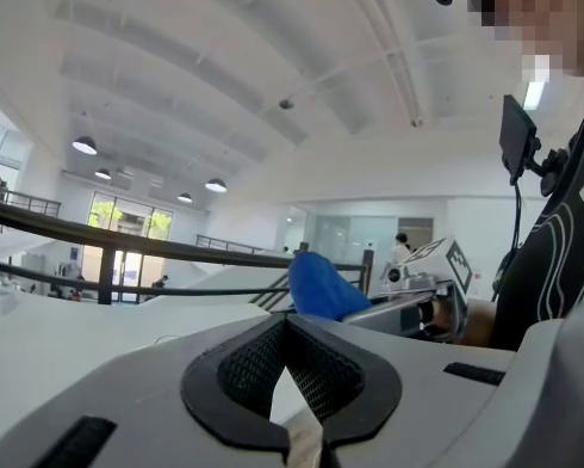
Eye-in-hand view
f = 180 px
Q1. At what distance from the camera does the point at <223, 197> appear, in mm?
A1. 5751 millimetres

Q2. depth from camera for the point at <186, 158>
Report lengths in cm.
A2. 440.2 centimetres

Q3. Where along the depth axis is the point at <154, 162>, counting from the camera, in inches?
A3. 176.8 inches

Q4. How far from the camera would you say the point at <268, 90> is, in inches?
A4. 103.6 inches

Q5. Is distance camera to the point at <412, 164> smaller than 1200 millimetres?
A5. nope

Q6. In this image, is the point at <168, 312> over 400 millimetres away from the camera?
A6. yep

